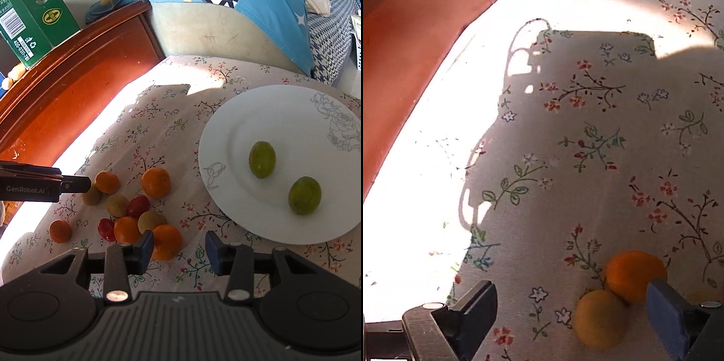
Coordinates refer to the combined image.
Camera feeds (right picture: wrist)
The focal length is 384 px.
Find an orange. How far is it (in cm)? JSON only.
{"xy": [633, 274], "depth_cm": 18.4}
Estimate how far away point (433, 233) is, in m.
0.222
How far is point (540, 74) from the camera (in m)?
0.282
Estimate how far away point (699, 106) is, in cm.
26.4
